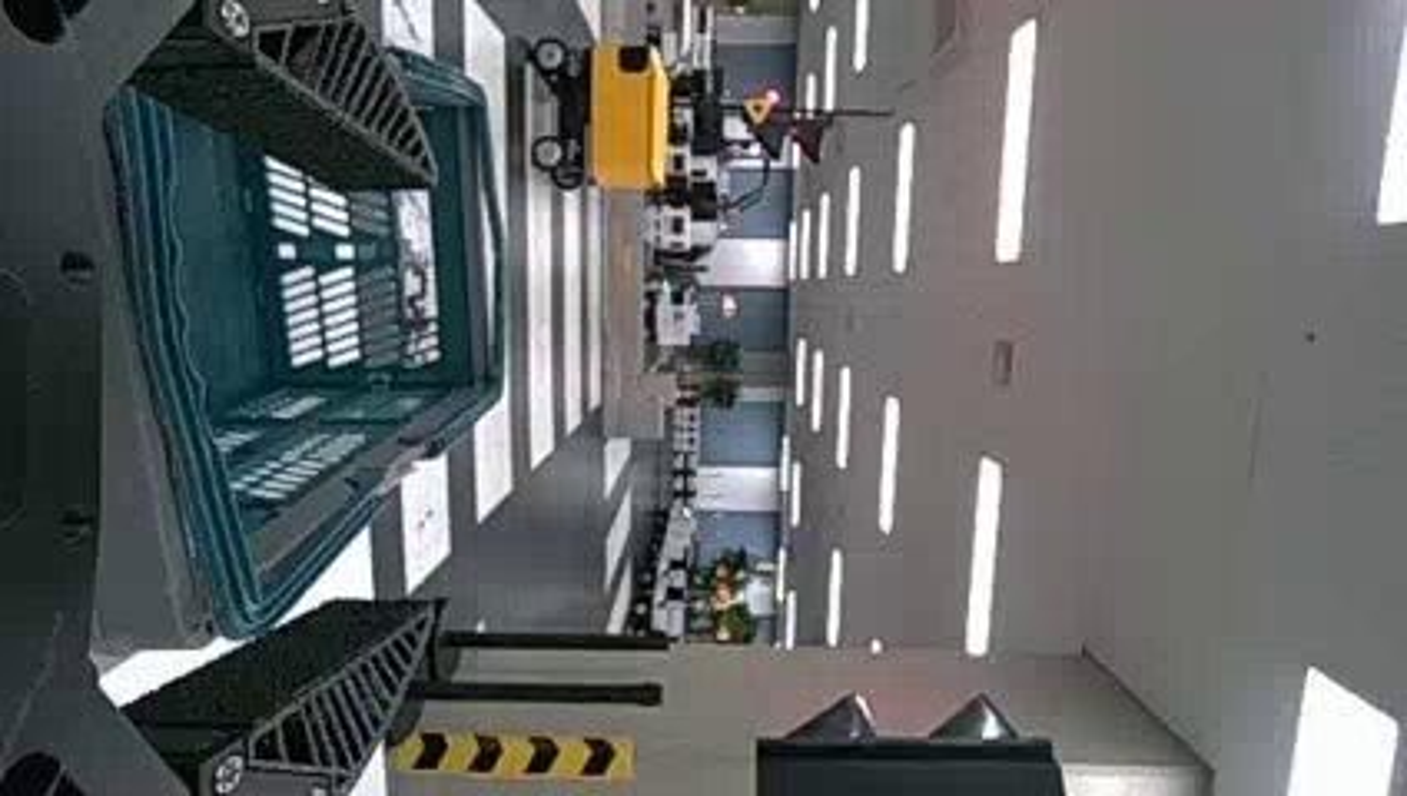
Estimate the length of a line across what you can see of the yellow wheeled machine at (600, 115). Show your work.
Real size ≈ 71.1 cm
Edges: (600, 48), (600, 184)
Size in the image = 184 - 48 = 136 px
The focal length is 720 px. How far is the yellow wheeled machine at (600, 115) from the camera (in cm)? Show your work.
Distance from the camera = focal length · real size / size in the image = 720 · 71.1 / 136 = 376.4 cm
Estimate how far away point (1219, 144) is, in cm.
236.4
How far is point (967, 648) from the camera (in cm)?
451.8
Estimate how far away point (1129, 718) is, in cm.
261.4
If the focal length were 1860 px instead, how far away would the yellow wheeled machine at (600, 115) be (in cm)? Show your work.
Distance from the camera = focal length · real size / size in the image = 1860 · 71.1 / 136 = 972.4 cm
